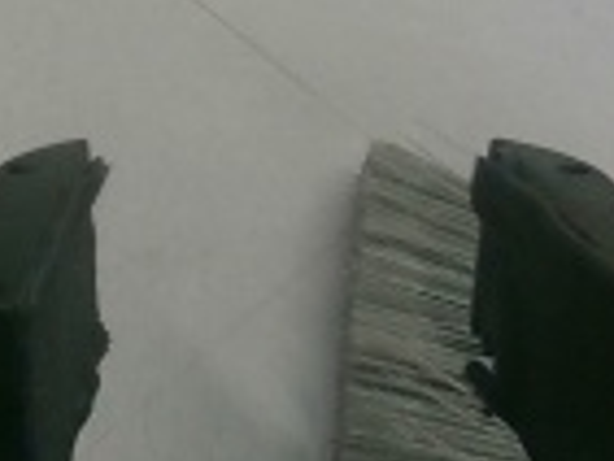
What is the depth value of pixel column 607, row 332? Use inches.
3.1

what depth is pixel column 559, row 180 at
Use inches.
3.7

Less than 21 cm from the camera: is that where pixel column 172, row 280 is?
yes

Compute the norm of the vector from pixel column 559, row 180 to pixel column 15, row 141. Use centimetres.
11.7

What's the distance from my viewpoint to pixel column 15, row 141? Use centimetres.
17.8

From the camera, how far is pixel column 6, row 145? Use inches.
7.0

